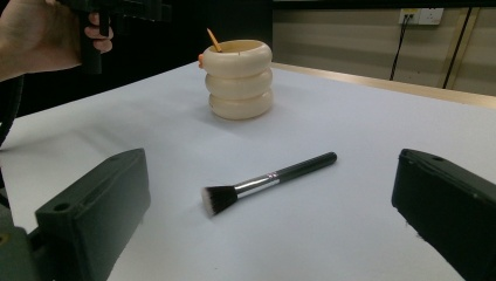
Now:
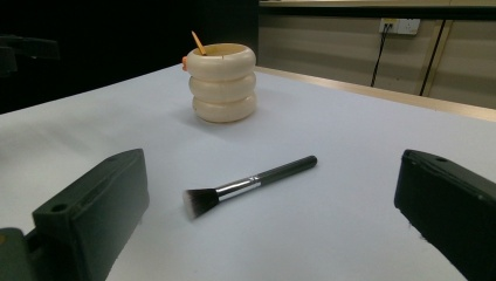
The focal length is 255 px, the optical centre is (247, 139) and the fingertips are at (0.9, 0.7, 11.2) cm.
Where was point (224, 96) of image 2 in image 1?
[240, 93]
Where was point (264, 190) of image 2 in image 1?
[283, 188]
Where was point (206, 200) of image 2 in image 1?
[224, 198]
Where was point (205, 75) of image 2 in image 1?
[221, 72]
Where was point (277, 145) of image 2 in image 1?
[295, 142]
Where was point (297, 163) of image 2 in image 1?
[317, 159]
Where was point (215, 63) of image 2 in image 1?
[232, 60]
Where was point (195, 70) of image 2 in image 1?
[212, 68]
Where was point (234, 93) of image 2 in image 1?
[251, 89]
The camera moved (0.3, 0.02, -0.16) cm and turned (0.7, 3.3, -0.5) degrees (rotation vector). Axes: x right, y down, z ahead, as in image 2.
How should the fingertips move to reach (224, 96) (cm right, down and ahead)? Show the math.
In image 1: (240, 93)
Lens distortion: small
With the camera's turn undone = (240, 93) rotated by (-0.7, -3.3, 0.5) degrees = (226, 96)
Parallax in x = 226 − 224 = 2 px, too small to triangulate
Estimated depth ≈ 35.6 cm
Right of the camera = (x − centre x) × depth ÷ focal length = (224 − 247) × 35.6 ÷ 255 = -3.2 cm
Down from the camera = (y − centre y) × depth ÷ focal length = (96 − 139) × 35.6 ÷ 255 = -6.0 cm
From the fingertips = (right, down, depth) − fingertips = (-3.2, -6.0, 35.6) − (0.9, 0.7, 11.2) = (-4.1, -6.7, 24.4) cm
Is that point where the fingertips would close? no
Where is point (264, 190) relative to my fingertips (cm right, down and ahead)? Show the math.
In image 1: (283, 188)
Lens distortion: small
With the camera's turn undone = (283, 188) rotated by (-0.7, -3.3, 0.5) degrees = (268, 191)
Parallax in x = 268 − 264 = 4 px, too small to triangulate
Estimated depth ≈ 25.4 cm
Right of the camera = (x − centre x) × depth ÷ focal length = (264 − 247) × 25.4 ÷ 255 = 1.7 cm
Down from the camera = (y − centre y) × depth ÷ focal length = (190 − 139) × 25.4 ÷ 255 = 5.1 cm
From the fingertips = (right, down, depth) − fingertips = (1.7, 5.1, 25.4) − (0.9, 0.7, 11.2) = (0.8, 4.4, 14.2) cm
Is that point where the fingertips would close? no
